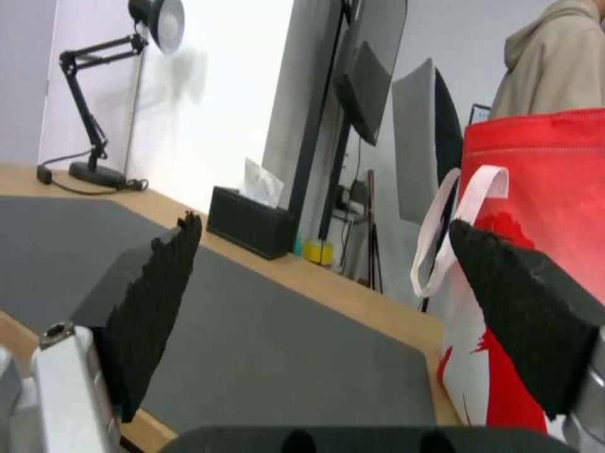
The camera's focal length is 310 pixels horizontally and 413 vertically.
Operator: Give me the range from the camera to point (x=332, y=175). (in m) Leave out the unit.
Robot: 1.541
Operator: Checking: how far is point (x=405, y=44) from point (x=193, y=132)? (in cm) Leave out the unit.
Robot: 242.1
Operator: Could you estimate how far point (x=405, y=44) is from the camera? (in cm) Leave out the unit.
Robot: 279.8
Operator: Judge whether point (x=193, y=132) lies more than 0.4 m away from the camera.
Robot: yep
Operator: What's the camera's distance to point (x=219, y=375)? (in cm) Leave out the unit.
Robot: 34.6
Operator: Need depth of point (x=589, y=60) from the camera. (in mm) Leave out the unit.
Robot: 865
